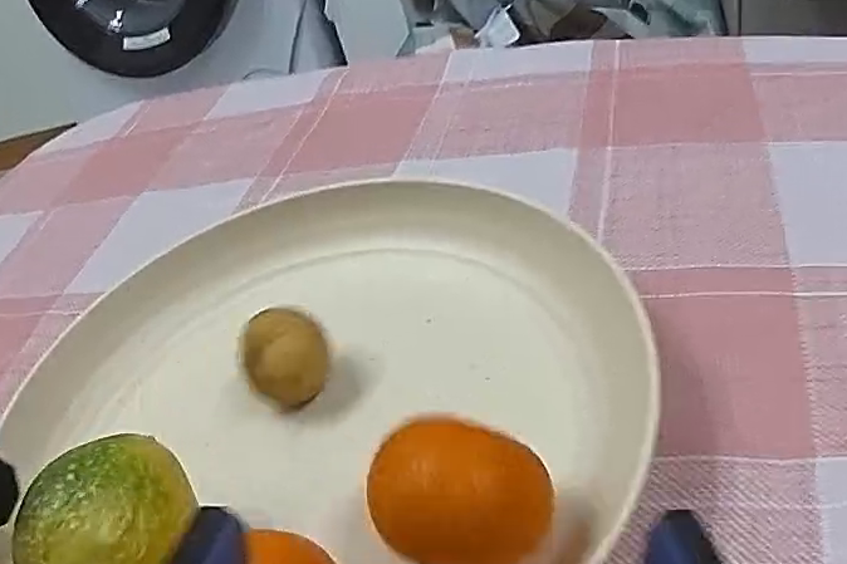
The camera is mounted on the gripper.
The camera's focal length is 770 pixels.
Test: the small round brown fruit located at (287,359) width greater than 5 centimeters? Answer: no
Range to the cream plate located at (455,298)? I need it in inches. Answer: 9.4
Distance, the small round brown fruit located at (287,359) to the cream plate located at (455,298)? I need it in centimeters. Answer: 5.7
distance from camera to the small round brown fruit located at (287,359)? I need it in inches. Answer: 8.4
